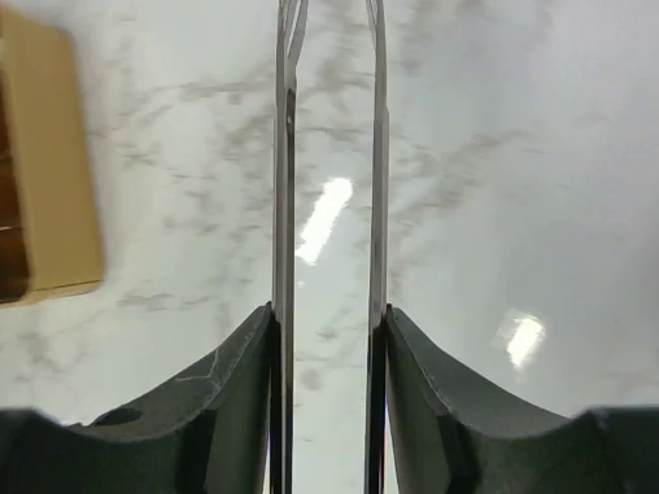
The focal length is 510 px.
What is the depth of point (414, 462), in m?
0.09
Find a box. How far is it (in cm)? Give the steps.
Location: (9, 222)
Opposite edges: (12, 11), (12, 304)
Apparent span = 304 - 11 = 293 px
Real span ≈ 17.1 cm
Depth = focal length · real span / apparent span = 510 · 17.1 / 293 = 29.8 cm
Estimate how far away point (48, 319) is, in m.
0.35
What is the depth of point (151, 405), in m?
0.08
